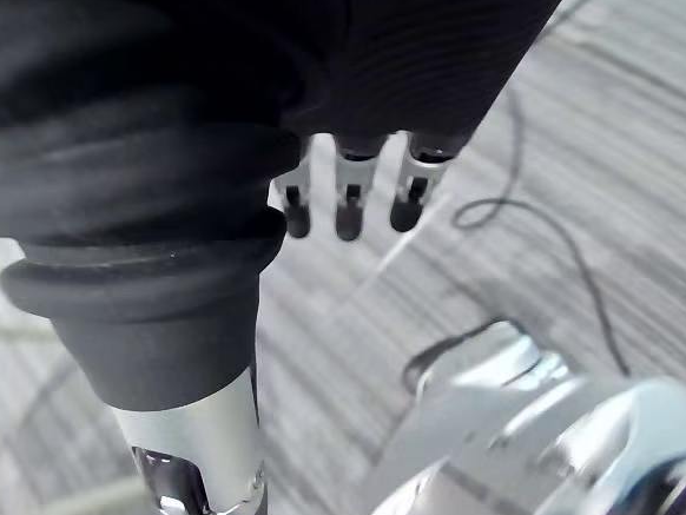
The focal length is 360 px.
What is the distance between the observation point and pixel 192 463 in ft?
0.211

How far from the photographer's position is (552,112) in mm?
597

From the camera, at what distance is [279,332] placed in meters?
0.648

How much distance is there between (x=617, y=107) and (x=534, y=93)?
0.406 ft

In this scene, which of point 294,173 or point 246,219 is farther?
point 294,173

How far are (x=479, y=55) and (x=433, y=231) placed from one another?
55.7cm

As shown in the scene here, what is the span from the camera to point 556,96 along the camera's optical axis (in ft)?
1.968

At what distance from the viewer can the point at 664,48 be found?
0.566 metres

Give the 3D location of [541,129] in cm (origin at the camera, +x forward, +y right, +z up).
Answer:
(59.7, 32.6, 21.0)

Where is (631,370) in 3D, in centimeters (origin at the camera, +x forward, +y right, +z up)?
(50.1, 41.2, -16.2)

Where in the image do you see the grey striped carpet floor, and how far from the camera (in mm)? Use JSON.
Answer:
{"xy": [585, 118], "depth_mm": 581}

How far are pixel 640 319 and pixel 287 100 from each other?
642 mm

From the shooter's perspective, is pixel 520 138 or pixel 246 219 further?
pixel 520 138

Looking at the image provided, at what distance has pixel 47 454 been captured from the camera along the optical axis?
25.80 inches

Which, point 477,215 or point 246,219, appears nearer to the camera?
point 246,219

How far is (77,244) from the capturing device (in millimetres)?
47

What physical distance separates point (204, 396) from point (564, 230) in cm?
62.3

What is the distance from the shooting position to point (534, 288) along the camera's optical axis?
55.3 cm
